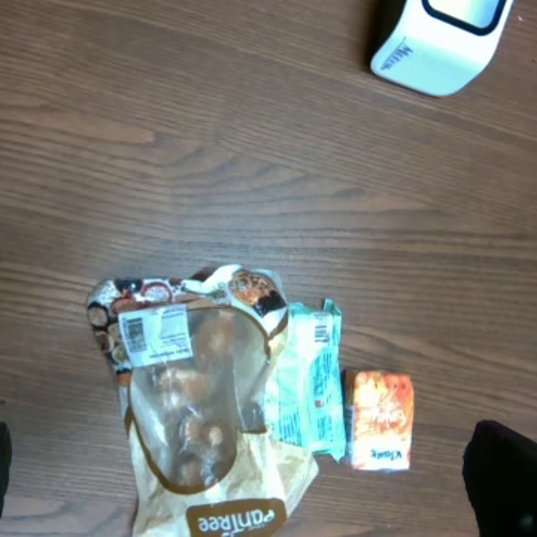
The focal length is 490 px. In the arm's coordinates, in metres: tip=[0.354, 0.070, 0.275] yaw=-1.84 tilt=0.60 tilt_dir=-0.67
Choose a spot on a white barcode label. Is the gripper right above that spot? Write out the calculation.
White barcode label: pixel (152, 328)
Going straight down, the gripper lands at: (137, 349)
Error right in the image: about 0.009 m
Error up in the image: about 0.015 m
Image right, in the arm's axes = (cos(yaw), sin(yaw)) = (cos(-1.84), sin(-1.84)) = (-0.266, -0.964)
Image up, in the arm's axes = (-sin(yaw), cos(yaw)) = (0.964, -0.266)
Move = error right * image right + error up * image up = 0.009 * (-0.266, -0.964) + 0.015 * (0.964, -0.266) = (0.012, -0.013) m
Goal = tip + move = (0.354, 0.070) + (0.012, -0.013) = (0.366, 0.057) m
Length of the move = sqrt(0.012^2 + (-0.013)^2) = 0.018 m
Lined up (within 0.02 m)? 0.018 < 0.02, so yes
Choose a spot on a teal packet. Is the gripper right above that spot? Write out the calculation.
Teal packet: pixel (302, 394)
Going straight down, the gripper lands at: (137, 349)
Error right in the image: about 0.125 m
Error up in the image: about -0.036 m
Image right, in the arm's axes = (cos(yaw), sin(yaw)) = (cos(-1.84), sin(-1.84)) = (-0.266, -0.964)
Image up, in the arm's axes = (-sin(yaw), cos(yaw)) = (0.964, -0.266)
Move = error right * image right + error up * image up = 0.125 * (-0.266, -0.964) + (-0.036) * (0.964, -0.266) = (-0.068, -0.111) m
Goal = tip + move = (0.354, 0.070) + (-0.068, -0.111) = (0.286, -0.041) m
Length of the move = sqrt((-0.068)^2 + (-0.111)^2) = 0.130 m
Lined up (within 0.02 m)? 0.130 >= 0.02, so no
